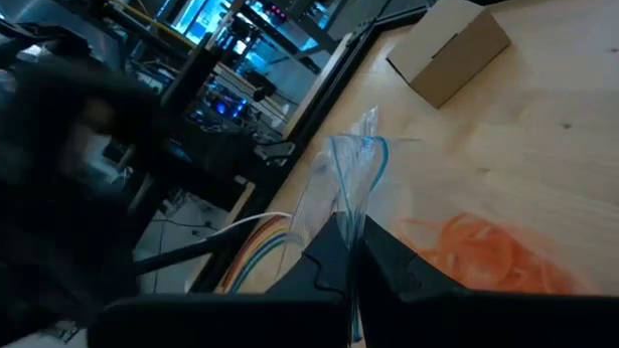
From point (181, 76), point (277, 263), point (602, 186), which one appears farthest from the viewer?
point (181, 76)

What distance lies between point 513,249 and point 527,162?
75 mm

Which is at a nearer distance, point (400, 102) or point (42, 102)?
point (42, 102)

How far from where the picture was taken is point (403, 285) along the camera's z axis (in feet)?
0.198

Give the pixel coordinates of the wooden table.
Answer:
[555, 142]

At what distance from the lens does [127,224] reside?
0.579 feet

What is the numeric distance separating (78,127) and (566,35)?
0.390 m

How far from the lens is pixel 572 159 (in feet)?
0.765

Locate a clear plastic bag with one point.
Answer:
(345,182)

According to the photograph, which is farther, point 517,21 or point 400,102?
point 400,102

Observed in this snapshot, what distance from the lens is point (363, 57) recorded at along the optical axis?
640mm

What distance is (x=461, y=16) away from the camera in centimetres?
34.7

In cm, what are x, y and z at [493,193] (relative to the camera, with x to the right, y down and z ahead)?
(15.5, 1.7, 27.1)

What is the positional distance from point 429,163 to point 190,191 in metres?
0.757

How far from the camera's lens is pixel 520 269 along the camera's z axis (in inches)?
8.81

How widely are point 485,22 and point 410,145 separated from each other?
0.149 m

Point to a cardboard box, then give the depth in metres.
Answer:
(449,52), 0.345 metres

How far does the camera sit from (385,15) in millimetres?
615

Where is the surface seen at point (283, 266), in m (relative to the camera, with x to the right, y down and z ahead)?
(-0.038, 0.134, 0.477)

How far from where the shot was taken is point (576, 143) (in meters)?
0.237
